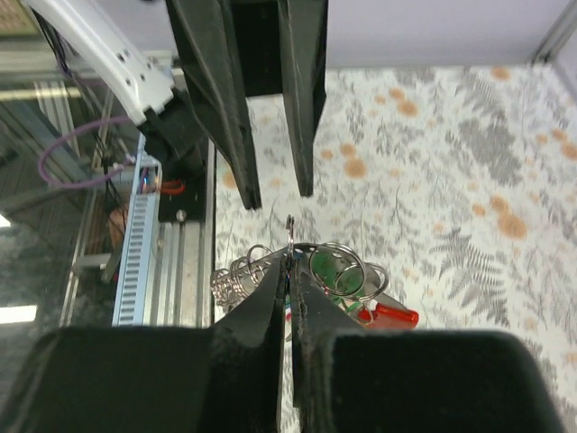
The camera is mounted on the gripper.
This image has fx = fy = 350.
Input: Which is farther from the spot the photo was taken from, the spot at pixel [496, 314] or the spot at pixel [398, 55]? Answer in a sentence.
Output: The spot at pixel [398, 55] lies farther out.
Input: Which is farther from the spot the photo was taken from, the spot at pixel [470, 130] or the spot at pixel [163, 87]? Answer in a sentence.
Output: The spot at pixel [470, 130] lies farther out.
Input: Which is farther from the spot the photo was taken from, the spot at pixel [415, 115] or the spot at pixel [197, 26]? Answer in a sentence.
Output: The spot at pixel [415, 115] lies farther out.
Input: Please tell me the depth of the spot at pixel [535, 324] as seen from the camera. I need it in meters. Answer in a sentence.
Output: I'd estimate 0.485 m.
